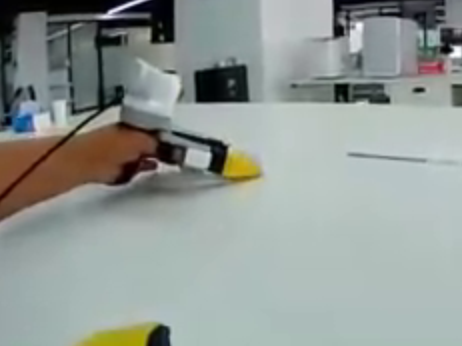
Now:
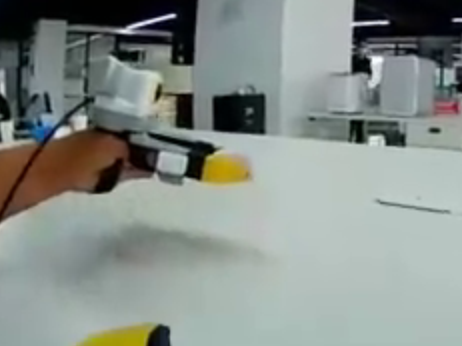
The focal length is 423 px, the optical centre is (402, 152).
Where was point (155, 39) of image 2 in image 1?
[136, 21]
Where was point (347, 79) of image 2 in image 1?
[328, 43]
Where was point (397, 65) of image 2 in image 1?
[377, 26]
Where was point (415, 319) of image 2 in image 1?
[387, 269]
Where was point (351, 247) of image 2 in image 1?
[323, 200]
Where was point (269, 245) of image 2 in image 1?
[237, 203]
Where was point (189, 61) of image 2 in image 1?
[169, 38]
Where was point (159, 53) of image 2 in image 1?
[140, 35]
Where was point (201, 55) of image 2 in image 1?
[180, 31]
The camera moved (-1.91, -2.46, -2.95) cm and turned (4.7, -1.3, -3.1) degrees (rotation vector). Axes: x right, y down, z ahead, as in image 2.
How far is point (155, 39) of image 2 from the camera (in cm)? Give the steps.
Same point in image 1: (136, 21)
Lens distortion: too large to triangulate
Depth ≈ 567.4 cm
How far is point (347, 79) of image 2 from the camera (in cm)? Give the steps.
Same point in image 1: (328, 43)
Lens distortion: small
Corrected for the turn = (328, 43) rotated by (-4.7, 1.3, 3.1) degrees = (344, 76)
Disparity in x = 344 − 347 = -3 px, too small to triangulate
Depth ≈ 297.3 cm
